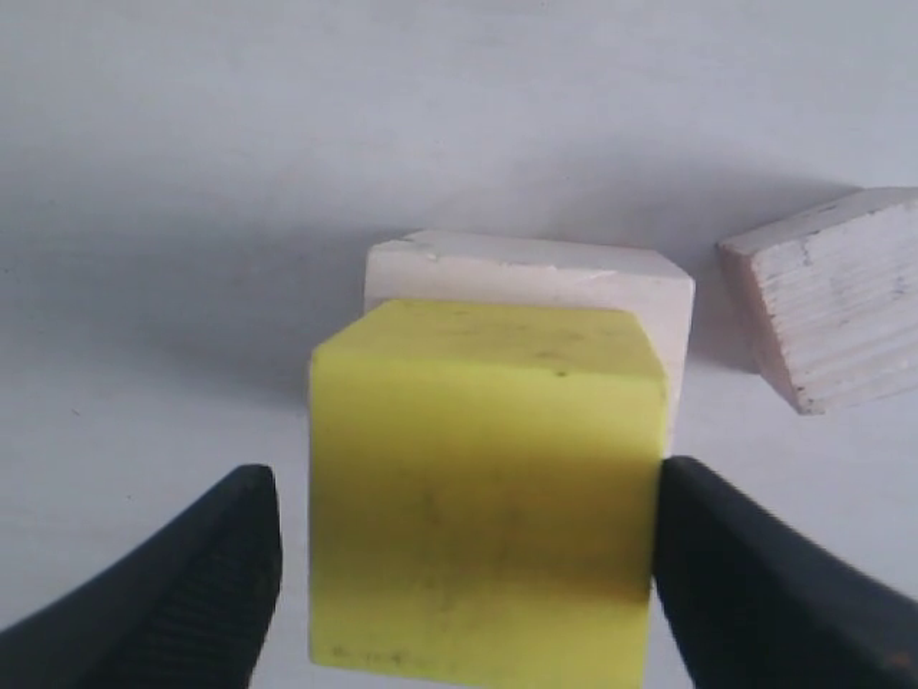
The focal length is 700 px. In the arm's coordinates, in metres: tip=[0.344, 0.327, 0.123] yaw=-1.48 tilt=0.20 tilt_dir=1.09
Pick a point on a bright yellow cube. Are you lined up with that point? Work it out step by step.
Bright yellow cube: pixel (489, 438)
Where the gripper would land: (466, 511)
Gap right in the image ≈ 0.003 m
Gap up in the image ≈ 0.013 m
Image right, in the arm's axes = (cos(yaw), sin(yaw)) = (cos(-1.48), sin(-1.48)) = (0.091, -0.996)
Image up, in the arm's axes = (-sin(yaw), cos(yaw)) = (0.996, 0.091)
Move = gap right · image right + gap up · image up = 0.003 · (0.091, -0.996) + 0.013 · (0.996, 0.091) = (0.013, -0.002) m
New position = tip + move = (0.344, 0.327) + (0.013, -0.002) = (0.357, 0.325) m
Length of the move = √(0.013² + (-0.002)²) = 0.013 m
Lined up (within 0.02 m)? 0.013 < 0.02, so yes
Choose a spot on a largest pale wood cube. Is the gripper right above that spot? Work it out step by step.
Largest pale wood cube: pixel (824, 280)
Where the gripper would land: (466, 511)
Gap right in the image ≈ 0.083 m
Gap up in the image ≈ 0.026 m
Image right, in the arm's axes = (cos(yaw), sin(yaw)) = (cos(-1.48), sin(-1.48)) = (0.091, -0.996)
Image up, in the arm's axes = (-sin(yaw), cos(yaw)) = (0.996, 0.091)
Move = gap right · image right + gap up · image up = 0.083 · (0.091, -0.996) + 0.026 · (0.996, 0.091) = (0.033, -0.080) m
New position = tip + move = (0.344, 0.327) + (0.033, -0.080) = (0.377, 0.247) m
Length of the move = √(0.033² + (-0.080)²) = 0.087 m
Lined up (within 0.02 m)? 0.087 ≥ 0.02, so no
